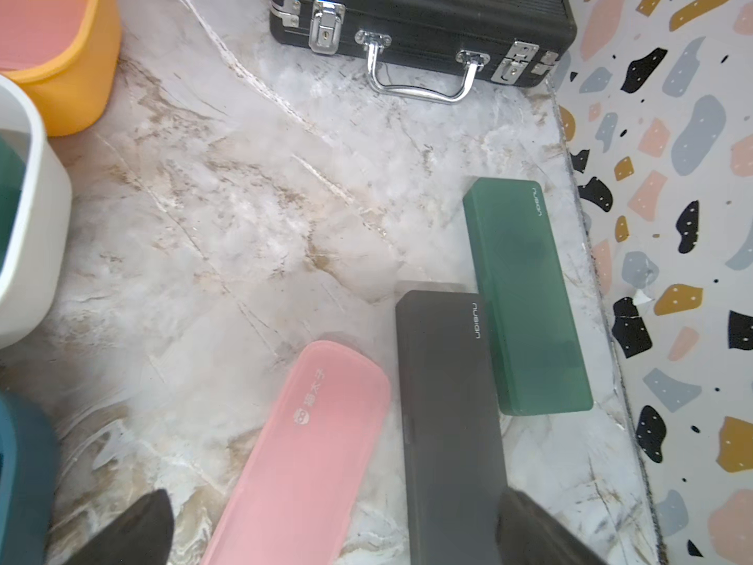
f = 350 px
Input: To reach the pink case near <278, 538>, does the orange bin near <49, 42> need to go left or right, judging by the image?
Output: right
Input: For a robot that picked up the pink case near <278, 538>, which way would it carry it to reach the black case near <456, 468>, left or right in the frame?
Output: right
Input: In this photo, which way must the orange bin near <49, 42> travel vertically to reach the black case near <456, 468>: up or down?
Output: down
